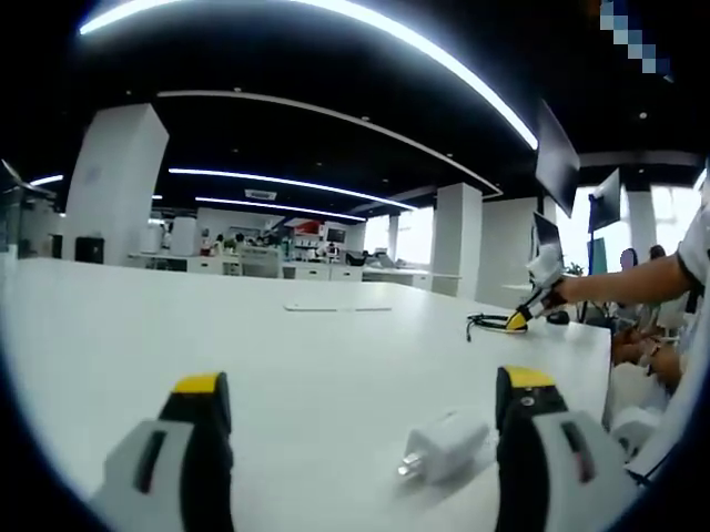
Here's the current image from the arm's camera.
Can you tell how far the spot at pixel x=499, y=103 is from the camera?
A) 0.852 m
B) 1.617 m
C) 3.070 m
B
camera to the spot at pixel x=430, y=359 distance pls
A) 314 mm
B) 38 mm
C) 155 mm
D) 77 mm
A
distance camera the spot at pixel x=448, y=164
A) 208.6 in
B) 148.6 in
B
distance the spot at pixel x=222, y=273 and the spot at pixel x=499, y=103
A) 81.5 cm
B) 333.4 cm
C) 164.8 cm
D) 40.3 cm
B
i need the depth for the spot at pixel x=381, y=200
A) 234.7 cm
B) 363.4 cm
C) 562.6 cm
C
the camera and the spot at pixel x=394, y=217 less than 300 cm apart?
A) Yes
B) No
B
